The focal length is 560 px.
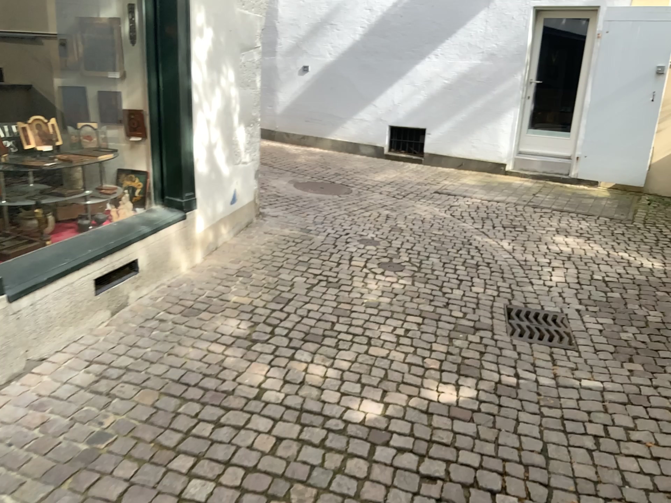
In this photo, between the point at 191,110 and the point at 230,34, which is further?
the point at 230,34

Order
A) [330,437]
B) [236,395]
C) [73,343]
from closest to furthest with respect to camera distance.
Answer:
[330,437] → [236,395] → [73,343]

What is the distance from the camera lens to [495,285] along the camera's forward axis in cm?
417

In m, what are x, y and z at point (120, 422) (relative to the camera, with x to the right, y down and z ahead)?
(-0.83, 0.68, 2.23)

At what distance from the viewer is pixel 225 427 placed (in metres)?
2.26

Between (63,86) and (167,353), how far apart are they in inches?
80.7

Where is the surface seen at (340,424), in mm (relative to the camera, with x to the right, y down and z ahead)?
(45, 721, 2348)

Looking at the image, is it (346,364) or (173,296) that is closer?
(346,364)

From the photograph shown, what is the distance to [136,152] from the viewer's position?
3719 millimetres

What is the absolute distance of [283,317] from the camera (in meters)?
3.34

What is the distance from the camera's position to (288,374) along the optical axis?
8.87ft

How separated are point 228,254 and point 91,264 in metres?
1.50

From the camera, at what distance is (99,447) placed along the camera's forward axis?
2.07 m

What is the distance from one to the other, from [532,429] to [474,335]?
94 centimetres

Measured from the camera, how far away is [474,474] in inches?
83.3

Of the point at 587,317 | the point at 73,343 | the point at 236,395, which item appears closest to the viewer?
the point at 236,395

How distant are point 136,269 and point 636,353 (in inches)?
115

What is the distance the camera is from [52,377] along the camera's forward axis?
2.48m

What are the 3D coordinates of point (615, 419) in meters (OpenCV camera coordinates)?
(1.30, 0.76, 2.55)

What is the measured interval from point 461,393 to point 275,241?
7.90ft

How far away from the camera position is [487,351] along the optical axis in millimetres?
3150

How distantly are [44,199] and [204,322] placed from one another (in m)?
1.16

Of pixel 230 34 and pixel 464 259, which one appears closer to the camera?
pixel 230 34
